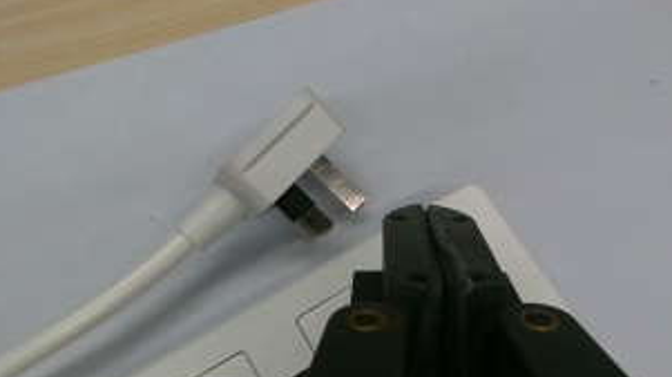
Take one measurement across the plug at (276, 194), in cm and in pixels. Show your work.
Real size ≈ 3.2 cm
Opposite edges: (238, 152), (313, 235)
Size in pixels = sqrt((313 - 238)^2 + (235 - 152)^2) = 112 px
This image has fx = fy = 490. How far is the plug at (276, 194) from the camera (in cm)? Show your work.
Distance from the camera = focal length * real size / size in pixels = 490 * 3.2 / 112 = 14.0 cm
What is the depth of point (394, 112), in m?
0.17
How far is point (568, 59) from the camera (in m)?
0.18
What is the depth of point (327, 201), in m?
0.16
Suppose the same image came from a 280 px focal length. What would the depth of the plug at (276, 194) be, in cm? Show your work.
Distance from the camera = focal length * real size / size in pixels = 280 * 3.2 / 112 = 8.0 cm
